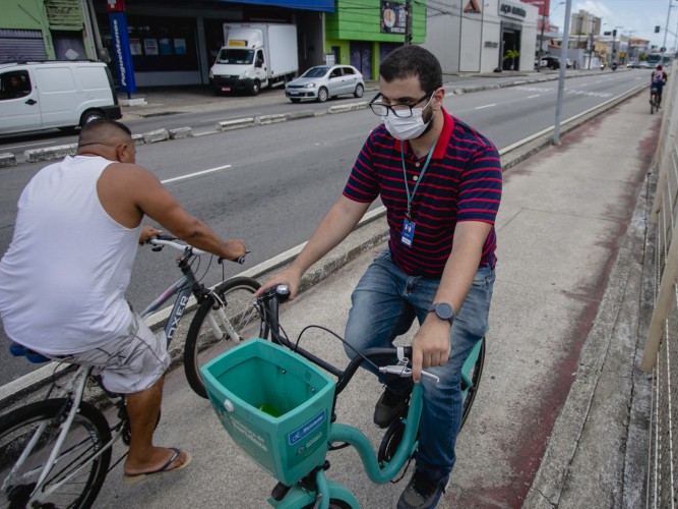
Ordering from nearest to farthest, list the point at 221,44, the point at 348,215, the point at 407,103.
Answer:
1. the point at 407,103
2. the point at 348,215
3. the point at 221,44

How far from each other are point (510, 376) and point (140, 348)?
246cm

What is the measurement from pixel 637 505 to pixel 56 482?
9.12 feet

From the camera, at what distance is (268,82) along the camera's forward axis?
28.0 m

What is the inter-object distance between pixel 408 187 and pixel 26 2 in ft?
75.7

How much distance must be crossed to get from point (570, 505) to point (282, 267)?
3.38 meters

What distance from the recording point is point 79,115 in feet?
48.1

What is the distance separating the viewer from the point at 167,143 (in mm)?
12445

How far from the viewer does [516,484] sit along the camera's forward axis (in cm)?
265

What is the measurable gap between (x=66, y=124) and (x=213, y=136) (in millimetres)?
4831

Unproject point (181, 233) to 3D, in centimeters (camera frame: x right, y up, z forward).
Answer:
(-76, 10, 241)

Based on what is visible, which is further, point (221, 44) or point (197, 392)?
point (221, 44)

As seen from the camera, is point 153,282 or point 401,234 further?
point 153,282

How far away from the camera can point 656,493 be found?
2386mm

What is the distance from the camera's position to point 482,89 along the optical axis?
3033 cm

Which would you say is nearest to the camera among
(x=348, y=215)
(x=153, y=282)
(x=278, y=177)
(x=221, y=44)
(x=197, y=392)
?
(x=348, y=215)

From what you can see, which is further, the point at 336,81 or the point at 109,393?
the point at 336,81

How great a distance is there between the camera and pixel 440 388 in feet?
7.15

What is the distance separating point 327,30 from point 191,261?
34.3 meters

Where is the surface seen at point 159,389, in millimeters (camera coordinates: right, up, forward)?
(-906, -678, 2523)

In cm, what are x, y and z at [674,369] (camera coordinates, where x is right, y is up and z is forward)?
(193, -66, 292)

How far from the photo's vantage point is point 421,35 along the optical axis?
42.8 meters

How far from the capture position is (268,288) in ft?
6.63
